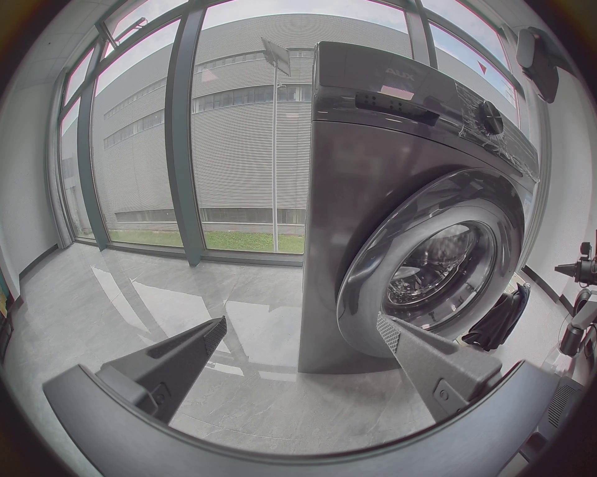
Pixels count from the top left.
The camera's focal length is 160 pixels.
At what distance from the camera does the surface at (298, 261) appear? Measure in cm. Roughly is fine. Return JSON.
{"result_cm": 109}
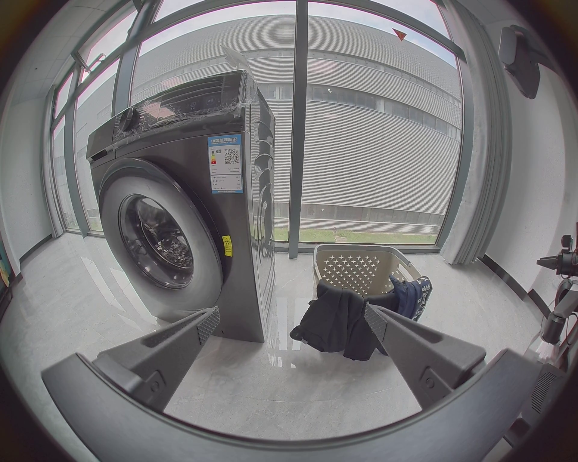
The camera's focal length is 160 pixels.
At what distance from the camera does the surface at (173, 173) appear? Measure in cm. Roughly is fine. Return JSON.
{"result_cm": 27}
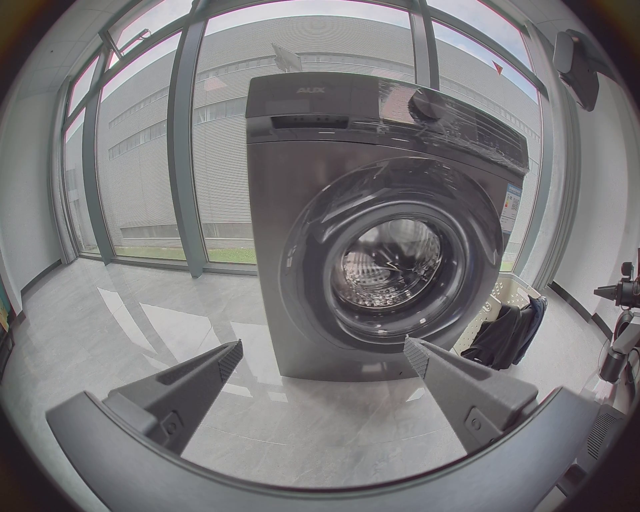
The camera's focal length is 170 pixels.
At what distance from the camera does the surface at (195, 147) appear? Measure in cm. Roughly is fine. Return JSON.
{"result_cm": 87}
